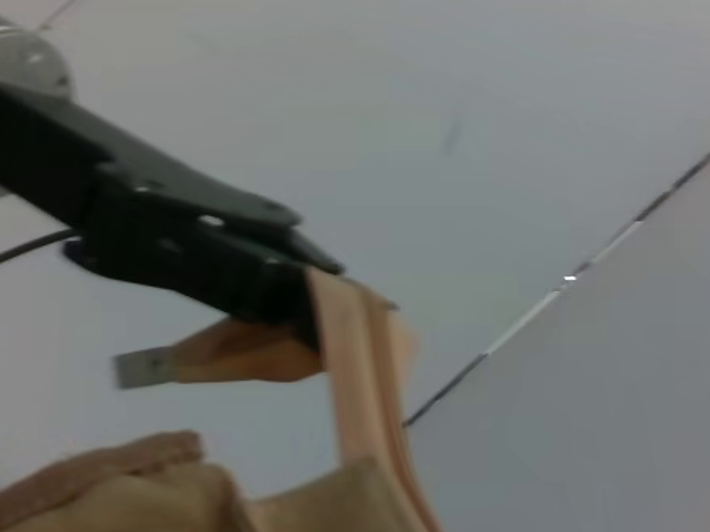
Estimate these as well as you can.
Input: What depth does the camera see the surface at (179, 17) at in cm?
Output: Around 68.7 cm.
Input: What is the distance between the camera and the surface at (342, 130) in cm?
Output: Around 73.0 cm.
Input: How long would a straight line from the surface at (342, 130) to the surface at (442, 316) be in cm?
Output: Around 15.8 cm.
